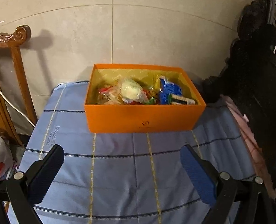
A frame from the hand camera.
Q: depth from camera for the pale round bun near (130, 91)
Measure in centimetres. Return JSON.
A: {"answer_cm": 40.0}
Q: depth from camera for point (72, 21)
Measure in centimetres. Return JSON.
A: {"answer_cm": 38.9}
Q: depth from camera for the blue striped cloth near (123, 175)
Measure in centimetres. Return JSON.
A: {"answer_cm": 32.7}
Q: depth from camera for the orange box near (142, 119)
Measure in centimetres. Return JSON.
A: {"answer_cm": 38.9}
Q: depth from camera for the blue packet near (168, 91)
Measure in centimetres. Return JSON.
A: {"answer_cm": 41.5}
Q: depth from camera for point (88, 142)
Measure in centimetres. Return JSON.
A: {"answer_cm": 38.0}
